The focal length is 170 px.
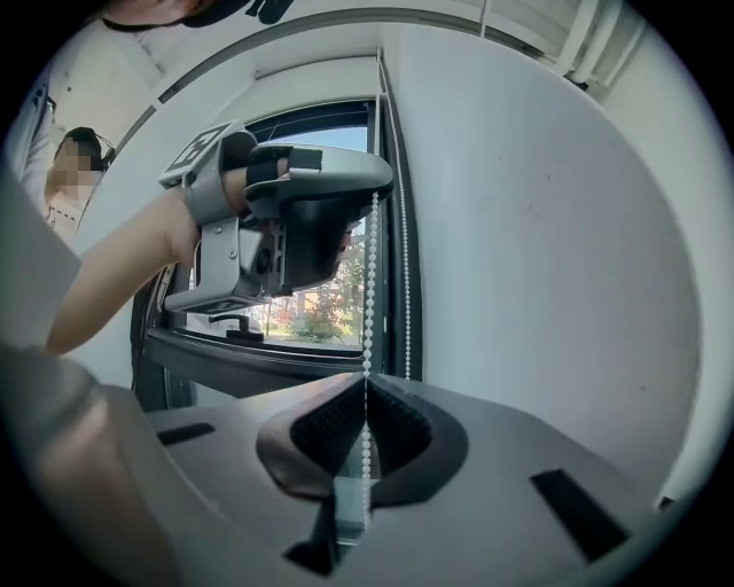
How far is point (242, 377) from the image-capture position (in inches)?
10.31

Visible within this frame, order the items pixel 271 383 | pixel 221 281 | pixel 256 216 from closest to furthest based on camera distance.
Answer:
1. pixel 221 281
2. pixel 256 216
3. pixel 271 383

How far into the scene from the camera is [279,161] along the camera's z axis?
94 mm

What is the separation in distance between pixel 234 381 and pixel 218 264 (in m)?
0.307

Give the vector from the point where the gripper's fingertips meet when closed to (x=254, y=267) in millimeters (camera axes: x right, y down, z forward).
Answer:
(-62, -68, -13)

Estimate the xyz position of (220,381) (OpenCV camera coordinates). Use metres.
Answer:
(-0.293, 0.179, 0.261)

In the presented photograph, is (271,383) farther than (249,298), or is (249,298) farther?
(271,383)

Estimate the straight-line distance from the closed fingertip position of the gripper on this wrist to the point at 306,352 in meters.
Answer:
0.245

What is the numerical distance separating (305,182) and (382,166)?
57 millimetres

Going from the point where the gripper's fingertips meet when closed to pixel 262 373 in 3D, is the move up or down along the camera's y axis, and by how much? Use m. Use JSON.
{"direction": "down", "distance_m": 0.091}

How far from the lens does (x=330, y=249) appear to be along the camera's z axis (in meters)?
0.137

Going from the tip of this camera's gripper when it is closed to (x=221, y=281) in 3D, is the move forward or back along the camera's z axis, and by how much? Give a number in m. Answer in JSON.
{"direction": "back", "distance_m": 0.023}

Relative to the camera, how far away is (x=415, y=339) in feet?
0.710

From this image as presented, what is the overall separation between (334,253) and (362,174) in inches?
2.51

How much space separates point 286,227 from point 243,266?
0.053 meters

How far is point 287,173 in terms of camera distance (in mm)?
92

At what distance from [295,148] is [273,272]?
93mm

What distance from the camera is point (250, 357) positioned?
0.848ft

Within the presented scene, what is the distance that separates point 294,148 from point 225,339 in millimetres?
462

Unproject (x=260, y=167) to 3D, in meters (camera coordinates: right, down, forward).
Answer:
(-0.072, -0.084, 0.092)

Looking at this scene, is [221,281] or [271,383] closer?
[221,281]

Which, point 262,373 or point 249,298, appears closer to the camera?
point 249,298

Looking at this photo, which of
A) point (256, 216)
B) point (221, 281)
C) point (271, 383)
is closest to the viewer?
point (221, 281)

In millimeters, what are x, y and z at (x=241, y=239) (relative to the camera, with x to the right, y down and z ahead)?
(-77, -32, 90)

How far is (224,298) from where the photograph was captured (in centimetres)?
8.3

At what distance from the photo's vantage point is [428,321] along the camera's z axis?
20.5cm

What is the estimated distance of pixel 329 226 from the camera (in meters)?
0.131
